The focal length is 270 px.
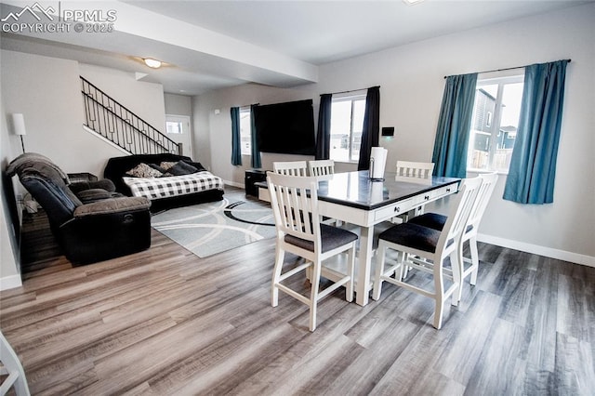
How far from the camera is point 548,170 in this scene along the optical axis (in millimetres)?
2953

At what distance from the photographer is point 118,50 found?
11.0ft

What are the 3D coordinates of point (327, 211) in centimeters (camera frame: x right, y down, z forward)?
(22, 10, 190)

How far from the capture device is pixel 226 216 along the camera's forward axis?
175 inches

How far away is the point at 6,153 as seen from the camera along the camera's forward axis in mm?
3207

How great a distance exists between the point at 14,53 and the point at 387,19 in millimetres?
5916

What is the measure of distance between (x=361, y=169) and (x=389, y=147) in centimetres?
57

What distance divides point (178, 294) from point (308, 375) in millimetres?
1311

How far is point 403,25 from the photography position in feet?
10.7

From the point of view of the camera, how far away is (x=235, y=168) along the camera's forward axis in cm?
736

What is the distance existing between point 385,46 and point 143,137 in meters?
5.92

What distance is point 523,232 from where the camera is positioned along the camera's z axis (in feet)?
10.6

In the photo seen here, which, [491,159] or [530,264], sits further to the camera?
[491,159]

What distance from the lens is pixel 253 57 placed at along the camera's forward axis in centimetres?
399

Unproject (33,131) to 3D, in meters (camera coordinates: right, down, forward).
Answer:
(-4.71, -1.18, 4.73)

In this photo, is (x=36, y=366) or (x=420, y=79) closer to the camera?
(x=36, y=366)

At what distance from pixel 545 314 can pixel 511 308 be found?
21 cm

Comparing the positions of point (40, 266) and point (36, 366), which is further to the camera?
point (40, 266)

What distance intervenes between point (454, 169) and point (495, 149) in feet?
1.73

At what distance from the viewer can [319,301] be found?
2.16 metres

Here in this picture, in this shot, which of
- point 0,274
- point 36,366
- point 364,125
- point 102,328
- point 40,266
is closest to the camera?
point 36,366

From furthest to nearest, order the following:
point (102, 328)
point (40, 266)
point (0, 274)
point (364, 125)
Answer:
1. point (364, 125)
2. point (40, 266)
3. point (0, 274)
4. point (102, 328)

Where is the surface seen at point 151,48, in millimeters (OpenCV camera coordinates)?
(-1811, -1845, 3287)
